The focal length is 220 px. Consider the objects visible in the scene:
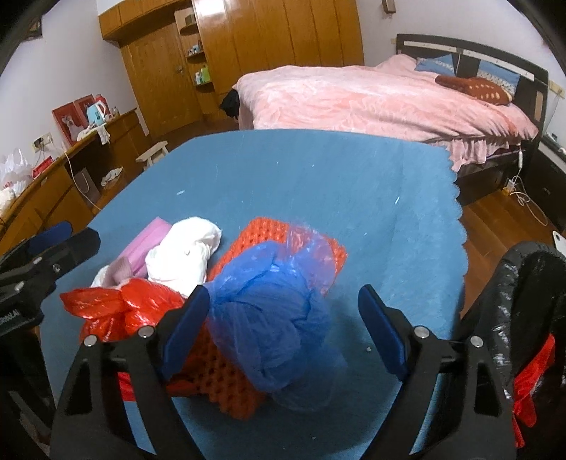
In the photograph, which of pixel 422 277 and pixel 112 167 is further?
pixel 112 167

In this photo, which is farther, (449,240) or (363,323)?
(449,240)

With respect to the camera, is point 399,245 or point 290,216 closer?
point 399,245

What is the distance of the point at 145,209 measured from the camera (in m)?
0.29

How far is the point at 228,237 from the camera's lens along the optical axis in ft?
0.70

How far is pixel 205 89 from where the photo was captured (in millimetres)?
2457

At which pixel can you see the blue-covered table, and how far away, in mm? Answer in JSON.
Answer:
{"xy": [354, 184], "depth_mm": 243}

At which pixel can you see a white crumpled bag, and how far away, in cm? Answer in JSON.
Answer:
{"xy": [183, 255], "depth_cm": 15.6}

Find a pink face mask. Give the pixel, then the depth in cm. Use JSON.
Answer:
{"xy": [148, 244], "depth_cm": 20.1}

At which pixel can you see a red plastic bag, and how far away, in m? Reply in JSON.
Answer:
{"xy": [123, 308], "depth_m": 0.094}

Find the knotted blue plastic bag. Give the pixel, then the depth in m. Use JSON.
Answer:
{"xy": [272, 329], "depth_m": 0.097}

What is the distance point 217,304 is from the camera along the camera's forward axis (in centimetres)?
11.0

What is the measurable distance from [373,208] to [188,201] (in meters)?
0.23

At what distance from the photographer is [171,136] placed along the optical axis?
2.72 metres

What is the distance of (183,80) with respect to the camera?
8.158 ft

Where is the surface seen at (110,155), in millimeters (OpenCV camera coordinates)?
(-1363, -598, 1215)

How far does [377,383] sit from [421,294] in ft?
0.24

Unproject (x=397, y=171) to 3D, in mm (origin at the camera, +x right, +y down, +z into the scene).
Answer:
(151, -80, 251)

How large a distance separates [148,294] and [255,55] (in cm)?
315.5

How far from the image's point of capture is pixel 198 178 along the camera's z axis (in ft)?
1.05

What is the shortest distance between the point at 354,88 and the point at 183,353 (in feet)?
2.47

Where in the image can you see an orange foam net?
[283, 234]

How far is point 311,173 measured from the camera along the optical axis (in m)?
0.27
